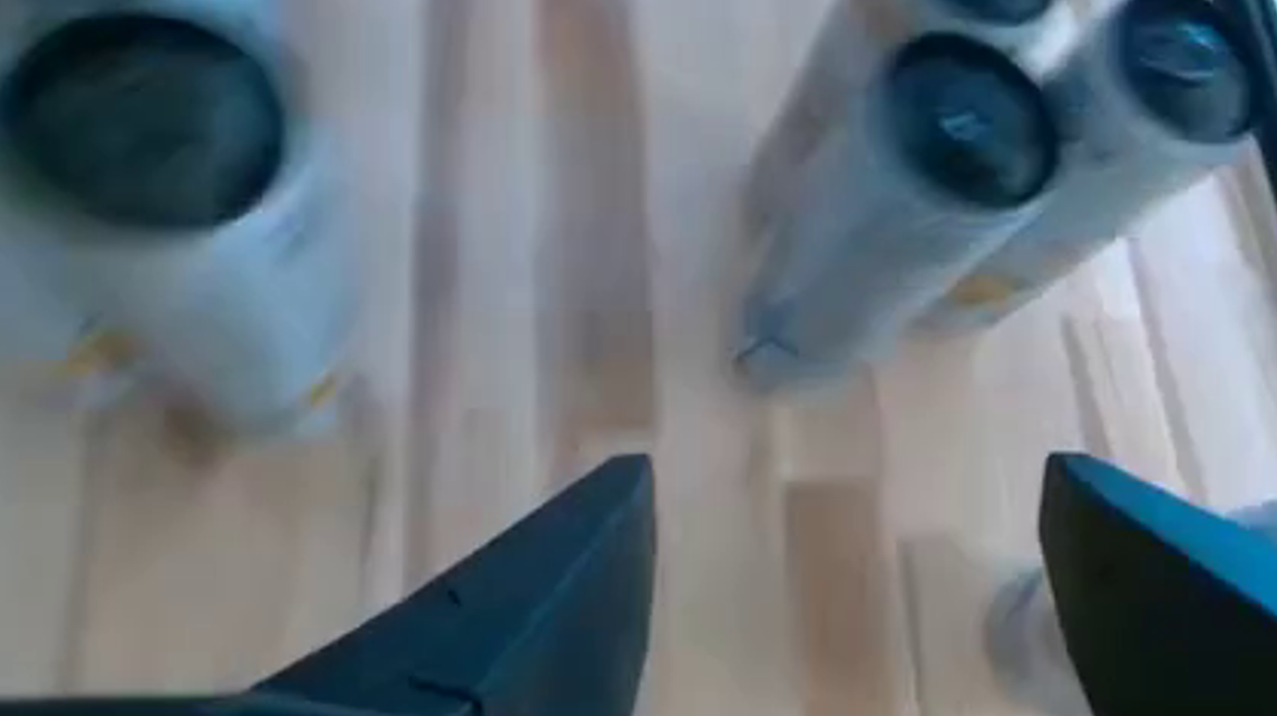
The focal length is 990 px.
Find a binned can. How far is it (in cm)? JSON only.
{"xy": [163, 156], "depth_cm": 19.2}
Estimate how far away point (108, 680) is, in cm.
28.5
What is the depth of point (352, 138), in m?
0.37
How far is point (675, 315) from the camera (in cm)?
38.1
